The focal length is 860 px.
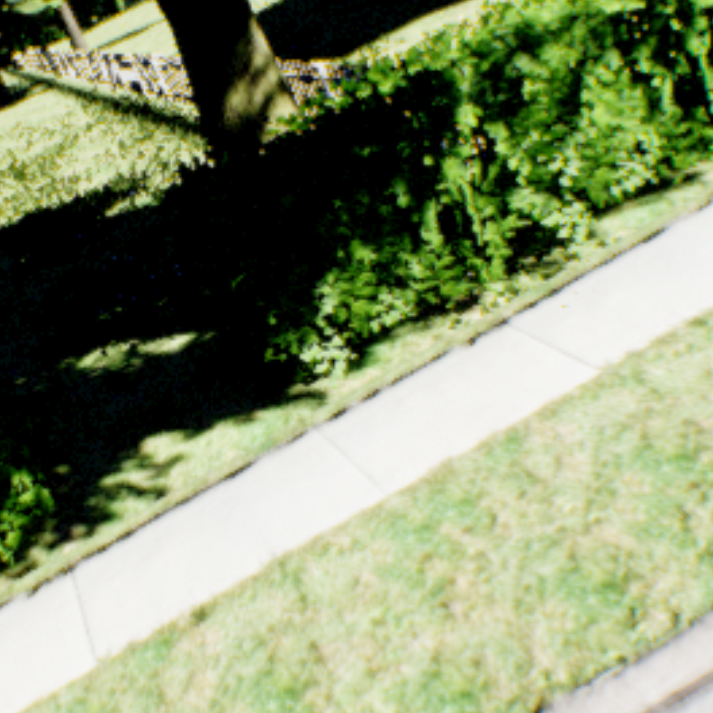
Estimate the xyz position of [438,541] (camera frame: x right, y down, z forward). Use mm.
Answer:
(447, 1132, 5587)

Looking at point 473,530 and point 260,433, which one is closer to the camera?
point 473,530

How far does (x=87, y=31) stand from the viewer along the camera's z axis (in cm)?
5492

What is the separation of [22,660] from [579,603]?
361 cm

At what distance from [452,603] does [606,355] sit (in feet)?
7.98

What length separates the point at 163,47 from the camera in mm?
31972

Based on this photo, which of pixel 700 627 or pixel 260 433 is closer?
pixel 700 627

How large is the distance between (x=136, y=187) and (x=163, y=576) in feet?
35.7

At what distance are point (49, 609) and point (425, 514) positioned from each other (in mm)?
2803

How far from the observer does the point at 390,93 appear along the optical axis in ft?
24.8

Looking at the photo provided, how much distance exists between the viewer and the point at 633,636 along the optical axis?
15.4ft

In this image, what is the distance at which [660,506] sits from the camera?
5347mm

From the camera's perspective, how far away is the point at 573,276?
7.77 metres

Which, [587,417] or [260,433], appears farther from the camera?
[260,433]

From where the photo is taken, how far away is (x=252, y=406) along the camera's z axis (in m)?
7.81

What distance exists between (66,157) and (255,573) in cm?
1768

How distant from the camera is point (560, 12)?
7.29 meters

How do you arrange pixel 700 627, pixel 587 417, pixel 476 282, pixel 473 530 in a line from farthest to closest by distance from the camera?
pixel 476 282 → pixel 587 417 → pixel 473 530 → pixel 700 627

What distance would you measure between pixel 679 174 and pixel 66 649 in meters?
6.99

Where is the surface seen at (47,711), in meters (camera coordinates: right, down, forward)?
(-1.97, 2.26, 5.25)

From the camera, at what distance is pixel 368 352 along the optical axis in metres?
7.98

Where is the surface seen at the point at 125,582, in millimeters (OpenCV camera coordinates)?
(-1699, 1638, 6110)

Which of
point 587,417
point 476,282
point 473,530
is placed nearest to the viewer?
point 473,530
